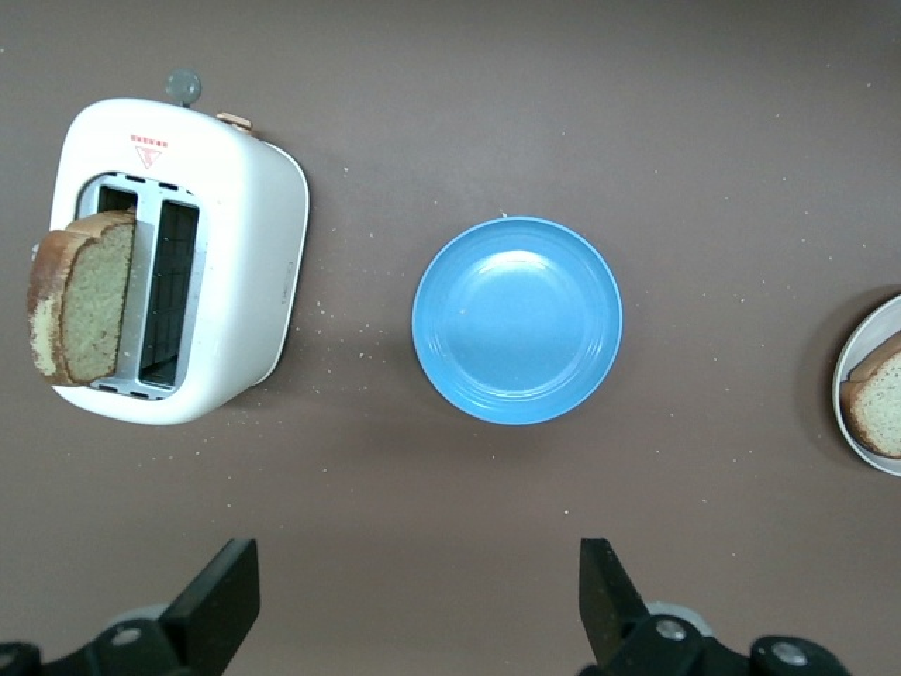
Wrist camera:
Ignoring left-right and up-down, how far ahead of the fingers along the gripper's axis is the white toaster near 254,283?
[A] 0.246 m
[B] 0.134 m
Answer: A
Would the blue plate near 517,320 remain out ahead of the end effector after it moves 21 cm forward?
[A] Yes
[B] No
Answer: A
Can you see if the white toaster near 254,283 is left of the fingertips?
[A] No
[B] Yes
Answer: B
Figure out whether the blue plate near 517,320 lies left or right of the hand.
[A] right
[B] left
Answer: A
